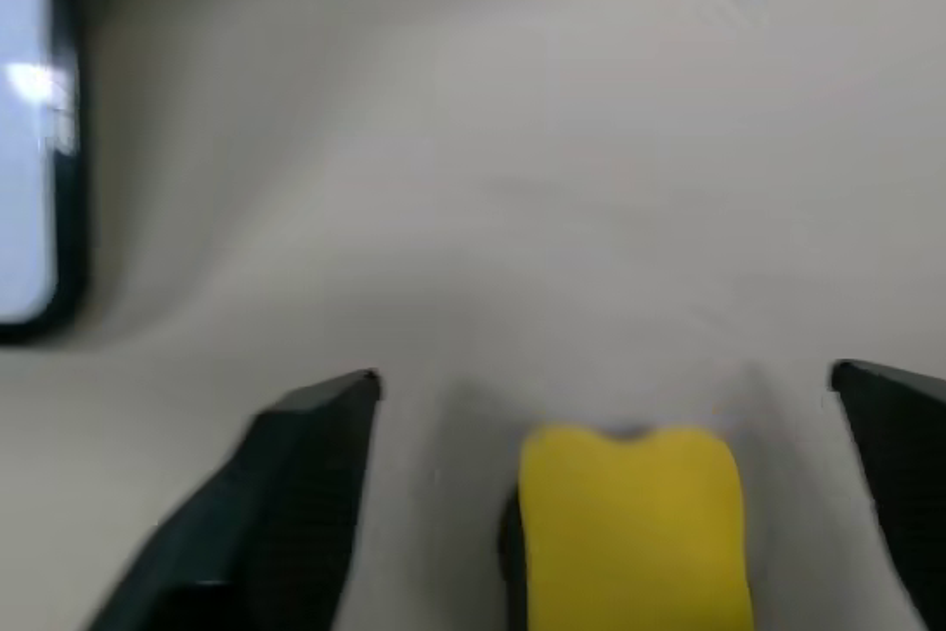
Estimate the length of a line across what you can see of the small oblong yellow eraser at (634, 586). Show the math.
Real size ≈ 3.4 cm
Edges: (506, 590), (747, 583)
Size in pixels = sqrt((747 - 506)^2 + (590 - 583)^2) = 241 px
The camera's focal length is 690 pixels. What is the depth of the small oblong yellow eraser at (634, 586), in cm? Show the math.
Depth = focal length * real size / size in pixels = 690 * 3.4 / 241 = 9.7 cm
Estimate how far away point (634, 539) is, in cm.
9.6
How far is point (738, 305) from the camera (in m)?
0.127
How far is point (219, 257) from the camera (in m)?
0.117
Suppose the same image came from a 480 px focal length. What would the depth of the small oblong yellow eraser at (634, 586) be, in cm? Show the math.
Depth = focal length * real size / size in pixels = 480 * 3.4 / 241 = 6.8 cm
